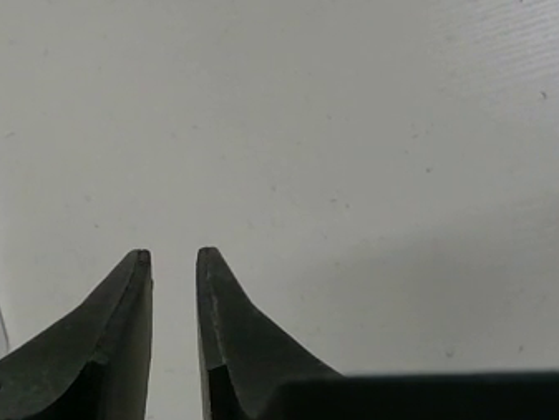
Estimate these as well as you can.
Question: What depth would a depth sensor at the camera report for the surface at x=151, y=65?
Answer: Roughly 15.1 in.

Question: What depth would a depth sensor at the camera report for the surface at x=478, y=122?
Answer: Roughly 12.4 in.

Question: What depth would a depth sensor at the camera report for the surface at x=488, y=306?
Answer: Roughly 12.8 in.

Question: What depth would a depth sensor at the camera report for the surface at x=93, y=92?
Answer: Roughly 16.0 in.

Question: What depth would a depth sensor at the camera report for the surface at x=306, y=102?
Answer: Roughly 13.7 in.

